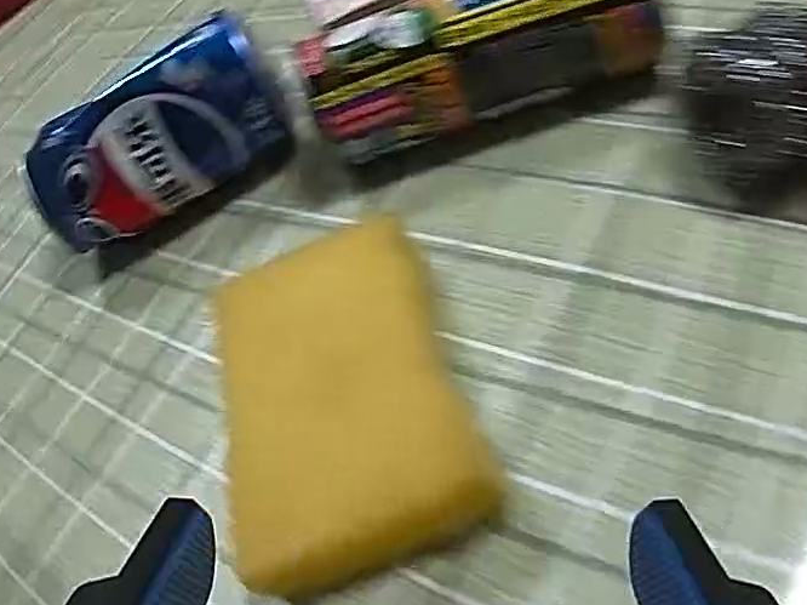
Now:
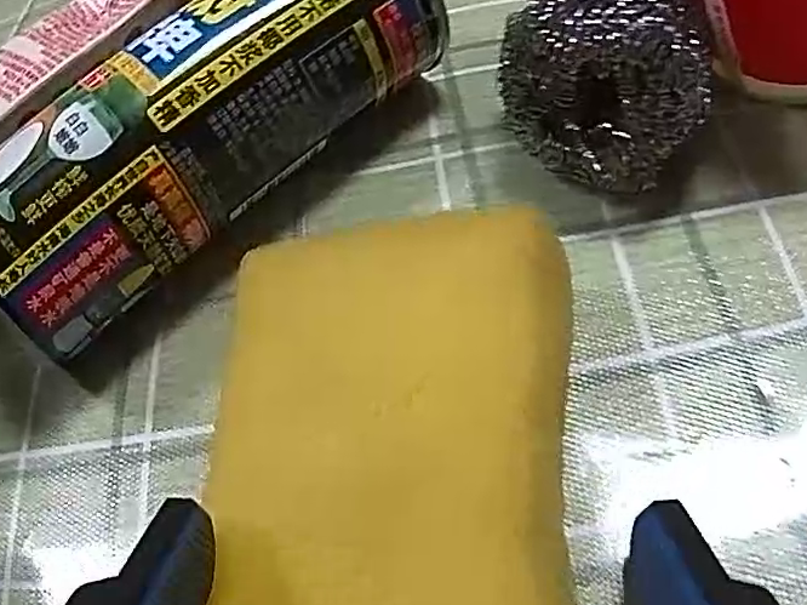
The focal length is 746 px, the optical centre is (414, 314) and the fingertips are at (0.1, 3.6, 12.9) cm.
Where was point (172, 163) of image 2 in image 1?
[450, 67]
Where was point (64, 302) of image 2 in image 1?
[356, 126]
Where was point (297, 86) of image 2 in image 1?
[543, 45]
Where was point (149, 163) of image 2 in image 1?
[435, 62]
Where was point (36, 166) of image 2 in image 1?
[368, 41]
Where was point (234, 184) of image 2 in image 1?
[487, 94]
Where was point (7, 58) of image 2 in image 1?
out of view
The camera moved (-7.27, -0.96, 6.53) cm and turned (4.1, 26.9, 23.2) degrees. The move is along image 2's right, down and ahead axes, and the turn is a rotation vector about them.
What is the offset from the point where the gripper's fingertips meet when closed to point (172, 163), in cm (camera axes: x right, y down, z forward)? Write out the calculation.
Match in image 1: (450, 67)
Lens distortion: small
Without the rotation = (450, 67) rotated by (-4.1, -26.9, -23.2) degrees = (-13, 180)
Parallax in x = -13 − 172 = -185 px
Pixels from centre = -13 − 414 = -427 px
Depth = (focal length × move right − pixels from centre × move ahead) / parallax = (746 × (-7.27) − (-427) × 6.53) / (-185) = (-5423.42 − (-2788.31)) / (-185) = -2635.11 / (-185) = 14.2 cm
Right of the camera ≈ -4.9 cm
Down from the camera ≈ -3.0 cm
Offset = (right, down, depth) − fingertips = (-4.9, -3.0, 14.2) − (0.1, 3.6, 12.9) = (-5.0, -6.6, 1.3) cm
Between the fingers? no
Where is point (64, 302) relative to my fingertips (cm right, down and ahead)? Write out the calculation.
Match in image 1: (356, 126)
Lens distortion: too large to triangulate
Estimated depth ≈ 14.3 cm
Right of the camera ≈ -7.3 cm
Down from the camera ≈ -0.2 cm
Offset = (right, down, depth) − fingertips = (-7.3, -0.2, 14.3) − (0.1, 3.6, 12.9) = (-7.4, -3.8, 1.4) cm
Between the fingers? no
